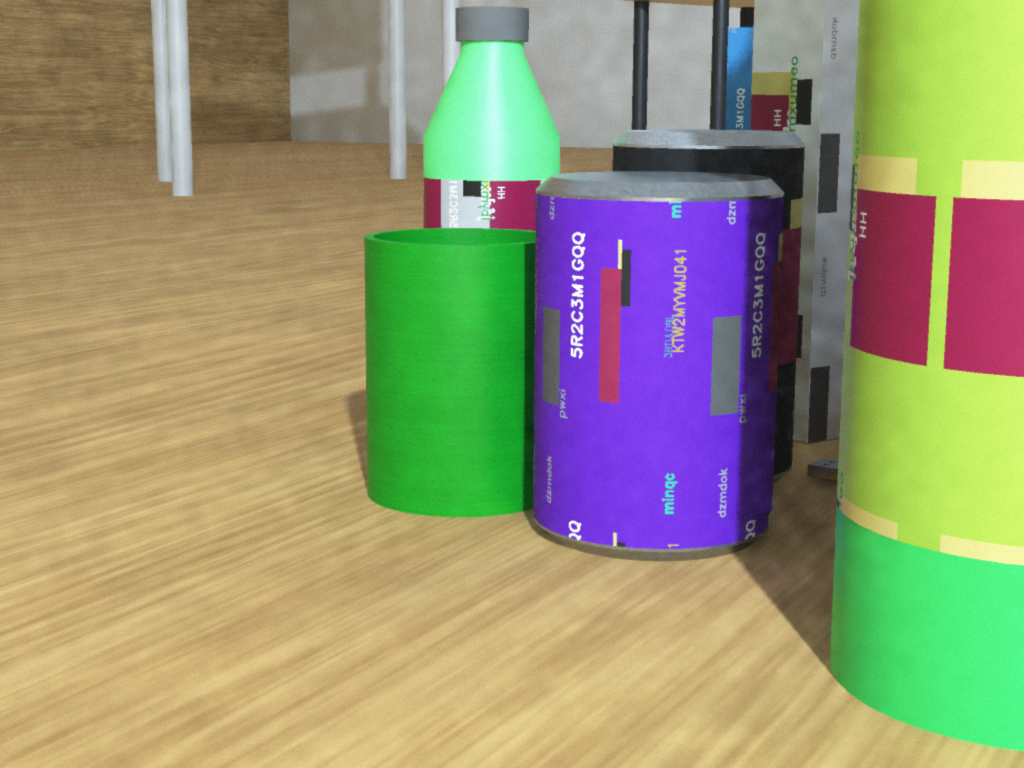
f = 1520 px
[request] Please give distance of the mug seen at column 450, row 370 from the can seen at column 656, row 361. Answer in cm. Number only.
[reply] 8.0
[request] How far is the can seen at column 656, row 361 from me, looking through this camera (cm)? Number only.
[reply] 42.9
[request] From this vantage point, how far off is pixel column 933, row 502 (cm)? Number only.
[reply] 31.7
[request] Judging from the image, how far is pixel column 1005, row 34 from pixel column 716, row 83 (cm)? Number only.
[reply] 60.2
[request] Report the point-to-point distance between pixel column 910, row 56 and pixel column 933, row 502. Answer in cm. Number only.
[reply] 9.2
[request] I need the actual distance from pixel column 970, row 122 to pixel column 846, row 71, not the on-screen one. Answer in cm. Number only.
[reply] 28.5
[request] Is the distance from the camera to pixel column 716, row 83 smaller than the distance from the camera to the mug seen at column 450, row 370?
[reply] no
